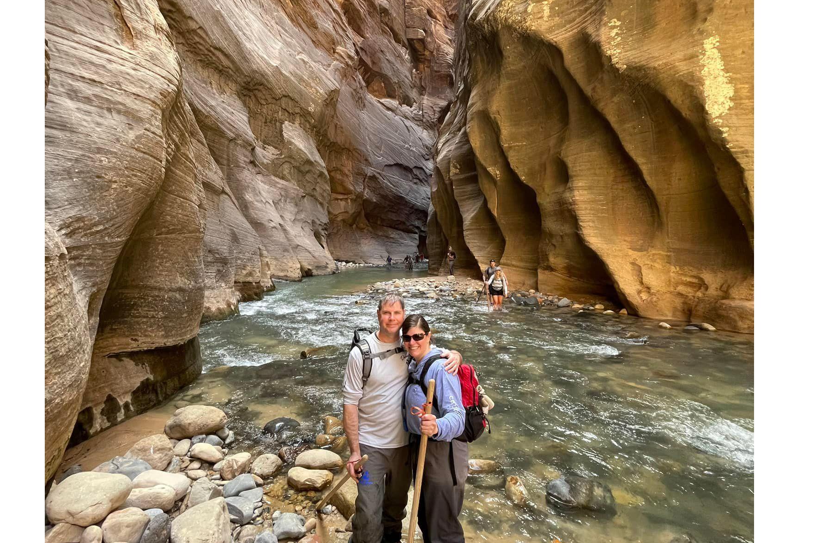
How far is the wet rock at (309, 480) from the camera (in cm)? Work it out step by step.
Edges: (286, 478), (332, 480)
True size ≈ 36.1 cm
Size in pixels = √((332 − 286)² + (480 − 478)²) = 46 px
Focal length ≈ 390 px
Depth = focal length × true size / size in pixels = 390 × 36.1 / 46 = 306.1 cm
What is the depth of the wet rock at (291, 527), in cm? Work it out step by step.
Edges: (272, 526), (304, 526)
True size ≈ 21.4 cm
Size in pixels = 304 − 272 = 32 px
Depth = focal length × true size / size in pixels = 390 × 21.4 / 32 = 260.8 cm
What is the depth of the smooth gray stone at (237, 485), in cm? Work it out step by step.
Edges: (222, 494), (254, 478)
True size ≈ 27.4 cm
Size in pixels = √((254 − 222)² + (494 − 478)²) = 36 px
Depth = focal length × true size / size in pixels = 390 × 27.4 / 36 = 296.8 cm
